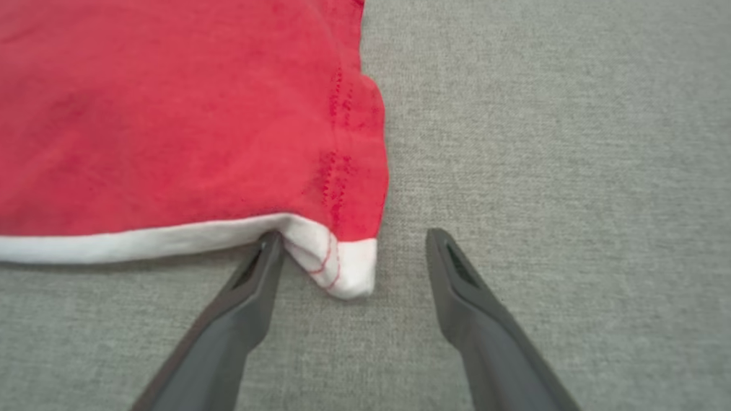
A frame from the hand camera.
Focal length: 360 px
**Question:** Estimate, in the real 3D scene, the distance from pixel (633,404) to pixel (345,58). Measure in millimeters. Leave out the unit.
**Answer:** 146

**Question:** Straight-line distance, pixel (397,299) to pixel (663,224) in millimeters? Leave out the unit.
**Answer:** 88

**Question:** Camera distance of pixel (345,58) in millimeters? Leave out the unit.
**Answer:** 148

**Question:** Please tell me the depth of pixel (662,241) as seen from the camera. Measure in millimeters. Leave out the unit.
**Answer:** 113

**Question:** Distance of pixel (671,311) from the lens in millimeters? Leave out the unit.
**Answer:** 102

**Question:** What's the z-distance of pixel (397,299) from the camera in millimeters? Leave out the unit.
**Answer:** 103

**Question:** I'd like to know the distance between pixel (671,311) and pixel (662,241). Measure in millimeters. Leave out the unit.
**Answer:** 22

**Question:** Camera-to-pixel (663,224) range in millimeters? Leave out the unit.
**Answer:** 116

